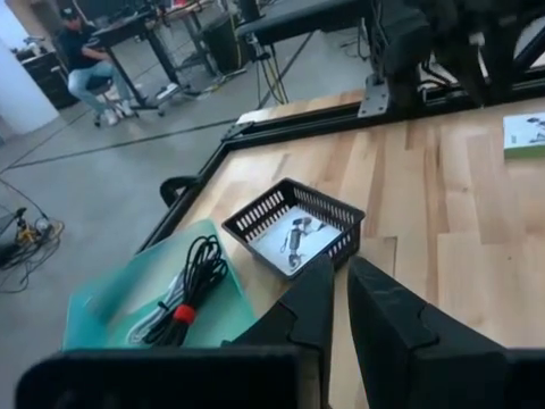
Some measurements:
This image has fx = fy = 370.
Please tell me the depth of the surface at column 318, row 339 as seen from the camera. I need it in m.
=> 0.060 m.
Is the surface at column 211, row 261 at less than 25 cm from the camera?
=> No.
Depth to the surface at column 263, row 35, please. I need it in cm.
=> 146.7 cm.
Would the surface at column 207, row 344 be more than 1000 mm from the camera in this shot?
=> No.
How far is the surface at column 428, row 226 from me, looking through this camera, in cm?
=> 51.9 cm.
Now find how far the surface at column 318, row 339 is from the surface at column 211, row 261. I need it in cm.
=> 50.6 cm.
